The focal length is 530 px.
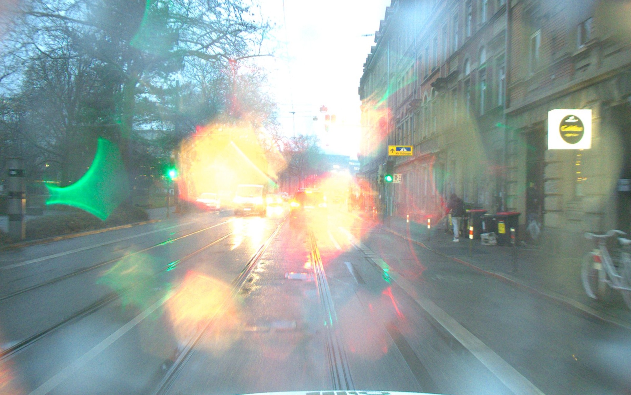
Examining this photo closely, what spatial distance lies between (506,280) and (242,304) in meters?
5.61

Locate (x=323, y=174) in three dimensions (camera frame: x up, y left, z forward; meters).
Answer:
(1.03, -0.18, 28.92)

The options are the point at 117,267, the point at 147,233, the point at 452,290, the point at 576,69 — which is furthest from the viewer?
the point at 147,233

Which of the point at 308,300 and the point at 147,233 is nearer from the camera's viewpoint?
the point at 308,300

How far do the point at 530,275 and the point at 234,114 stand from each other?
43.1m

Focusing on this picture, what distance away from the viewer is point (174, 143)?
155ft

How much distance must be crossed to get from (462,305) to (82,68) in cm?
2556

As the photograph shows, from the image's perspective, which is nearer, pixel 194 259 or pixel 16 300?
pixel 16 300

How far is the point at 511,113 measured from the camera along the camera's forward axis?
17896 mm

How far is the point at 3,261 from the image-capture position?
1143cm

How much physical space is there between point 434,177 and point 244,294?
22588 millimetres

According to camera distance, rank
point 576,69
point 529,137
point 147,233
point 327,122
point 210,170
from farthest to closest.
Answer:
point 210,170
point 327,122
point 147,233
point 529,137
point 576,69

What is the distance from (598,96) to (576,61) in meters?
1.79

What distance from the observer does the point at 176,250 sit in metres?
13.9

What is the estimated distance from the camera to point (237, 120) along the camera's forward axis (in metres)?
51.2

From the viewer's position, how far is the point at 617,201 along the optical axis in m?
12.4

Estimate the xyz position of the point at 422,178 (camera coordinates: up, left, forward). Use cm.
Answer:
(91, -614, 3205)

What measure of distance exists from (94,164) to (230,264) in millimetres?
42861

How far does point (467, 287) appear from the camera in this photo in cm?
951

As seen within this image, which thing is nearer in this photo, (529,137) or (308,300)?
(308,300)

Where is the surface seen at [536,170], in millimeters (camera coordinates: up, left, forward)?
(737, -6921, 16987)

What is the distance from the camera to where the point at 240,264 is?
37.9 feet

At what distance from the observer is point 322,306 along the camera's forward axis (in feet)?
24.4
